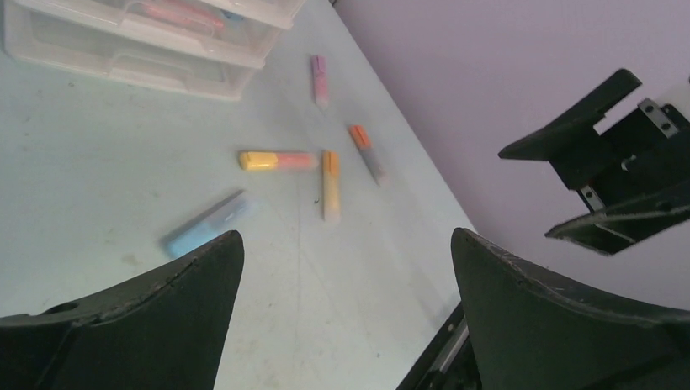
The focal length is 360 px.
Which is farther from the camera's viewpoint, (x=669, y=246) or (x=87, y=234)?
(x=669, y=246)

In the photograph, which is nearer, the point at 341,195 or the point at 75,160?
the point at 75,160

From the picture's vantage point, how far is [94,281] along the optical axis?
0.293 meters

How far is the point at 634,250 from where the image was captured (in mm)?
642

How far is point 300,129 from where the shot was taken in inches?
21.45

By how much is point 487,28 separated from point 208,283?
0.741 meters

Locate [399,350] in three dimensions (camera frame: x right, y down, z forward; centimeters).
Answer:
(7.1, 20.2, 46.7)

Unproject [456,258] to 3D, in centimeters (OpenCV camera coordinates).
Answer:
(4.3, 2.5, 14.0)

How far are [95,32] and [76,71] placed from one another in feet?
0.159

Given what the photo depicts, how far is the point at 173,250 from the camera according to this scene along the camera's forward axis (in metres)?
0.331

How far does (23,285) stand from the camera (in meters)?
0.265

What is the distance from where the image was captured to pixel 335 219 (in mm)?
494

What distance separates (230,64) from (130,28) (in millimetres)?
125

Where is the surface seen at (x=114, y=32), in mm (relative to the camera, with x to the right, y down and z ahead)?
(-214, -152, 336)

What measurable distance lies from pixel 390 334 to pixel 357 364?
7.0 centimetres

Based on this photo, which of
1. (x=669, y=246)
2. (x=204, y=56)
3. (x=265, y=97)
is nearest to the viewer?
(x=204, y=56)

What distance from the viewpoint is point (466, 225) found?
739mm

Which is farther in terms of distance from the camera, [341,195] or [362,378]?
[341,195]

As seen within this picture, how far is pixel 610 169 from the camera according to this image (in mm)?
320

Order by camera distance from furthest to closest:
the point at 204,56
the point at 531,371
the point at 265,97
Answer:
the point at 265,97, the point at 204,56, the point at 531,371

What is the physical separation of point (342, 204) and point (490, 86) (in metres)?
0.415

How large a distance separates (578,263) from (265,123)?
2.126 ft

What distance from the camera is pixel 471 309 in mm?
124
